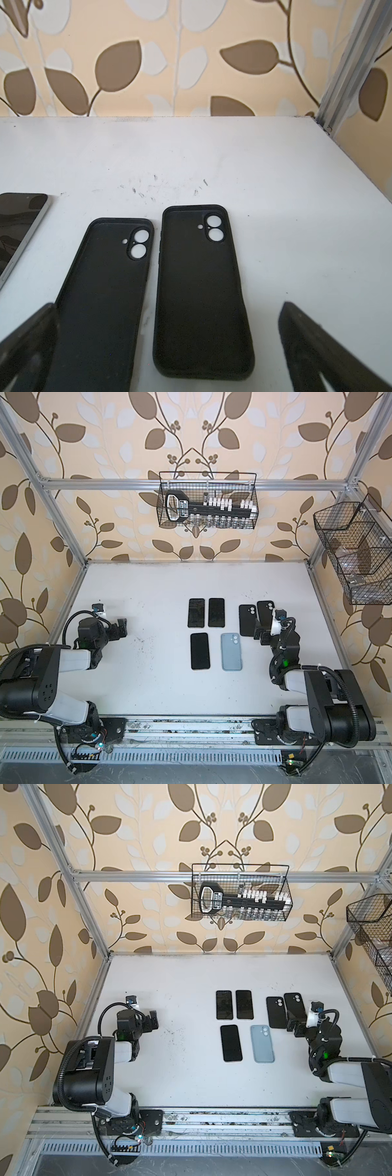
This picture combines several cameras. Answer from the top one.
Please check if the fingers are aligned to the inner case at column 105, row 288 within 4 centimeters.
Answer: No
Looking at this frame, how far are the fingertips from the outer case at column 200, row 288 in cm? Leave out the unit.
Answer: 10.8
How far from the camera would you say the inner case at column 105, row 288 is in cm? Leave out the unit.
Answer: 19.8
